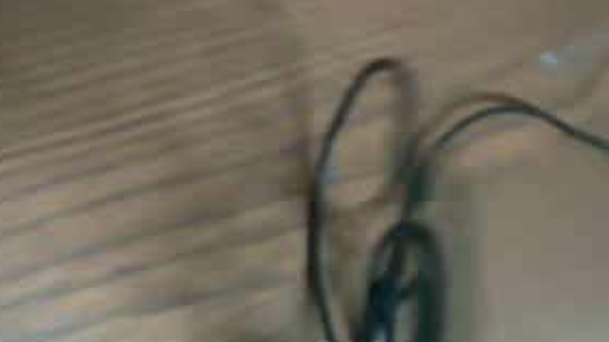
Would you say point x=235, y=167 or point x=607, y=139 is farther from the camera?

point x=607, y=139

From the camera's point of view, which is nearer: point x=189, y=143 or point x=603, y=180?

point x=189, y=143

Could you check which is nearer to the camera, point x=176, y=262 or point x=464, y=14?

point x=176, y=262

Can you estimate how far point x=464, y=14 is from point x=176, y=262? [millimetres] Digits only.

208

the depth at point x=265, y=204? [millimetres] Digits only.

300

